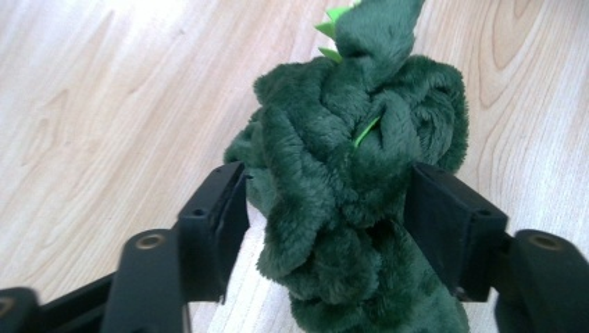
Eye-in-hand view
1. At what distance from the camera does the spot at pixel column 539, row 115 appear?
0.176 m.
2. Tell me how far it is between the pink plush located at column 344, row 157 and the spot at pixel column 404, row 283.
I don't see the pink plush anywhere in the frame.
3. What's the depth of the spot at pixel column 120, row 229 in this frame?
0.193 m.
